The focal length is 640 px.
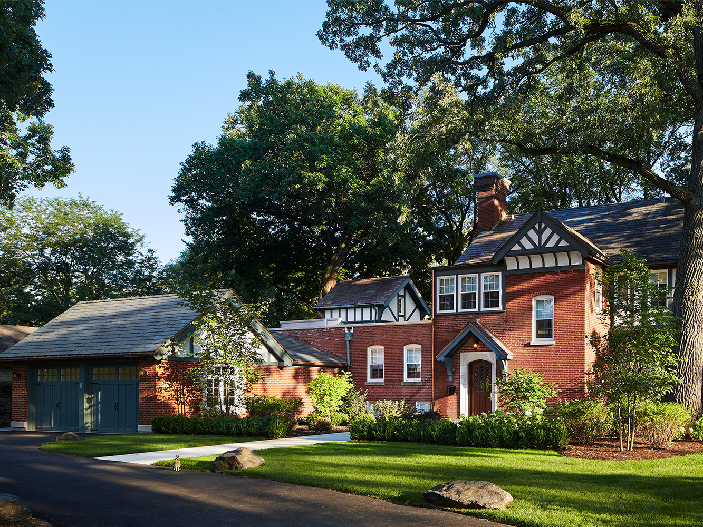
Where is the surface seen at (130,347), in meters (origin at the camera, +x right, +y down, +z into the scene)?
(-7.50, 2.84, 21.99)

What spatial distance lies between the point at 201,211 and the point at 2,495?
31969mm

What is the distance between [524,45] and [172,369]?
1621 centimetres

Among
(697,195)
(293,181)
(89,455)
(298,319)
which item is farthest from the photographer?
(298,319)

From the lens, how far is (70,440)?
19207 mm

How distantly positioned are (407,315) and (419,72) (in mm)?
17383

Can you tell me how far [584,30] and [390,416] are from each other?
13642mm

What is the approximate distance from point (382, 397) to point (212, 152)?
18835 millimetres

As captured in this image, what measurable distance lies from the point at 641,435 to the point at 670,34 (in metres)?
12.1

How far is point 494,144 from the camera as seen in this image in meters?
22.5

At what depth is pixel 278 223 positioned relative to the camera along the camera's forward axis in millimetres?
41983

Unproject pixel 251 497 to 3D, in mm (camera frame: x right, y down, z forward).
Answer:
(-1628, 3802, 10503)

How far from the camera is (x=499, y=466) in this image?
12894mm

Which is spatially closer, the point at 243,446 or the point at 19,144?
the point at 243,446

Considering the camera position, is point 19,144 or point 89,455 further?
point 19,144

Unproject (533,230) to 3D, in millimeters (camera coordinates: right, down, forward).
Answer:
(6703, -1231, 23573)

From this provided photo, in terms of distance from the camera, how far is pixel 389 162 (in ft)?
74.2

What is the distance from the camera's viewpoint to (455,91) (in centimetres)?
2226

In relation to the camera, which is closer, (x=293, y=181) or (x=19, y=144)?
(x=19, y=144)

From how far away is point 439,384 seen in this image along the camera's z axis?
2682 cm

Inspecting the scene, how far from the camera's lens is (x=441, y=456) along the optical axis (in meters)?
14.6

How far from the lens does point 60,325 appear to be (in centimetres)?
2659

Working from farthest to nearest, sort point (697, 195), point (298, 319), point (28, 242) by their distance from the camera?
point (298, 319), point (28, 242), point (697, 195)
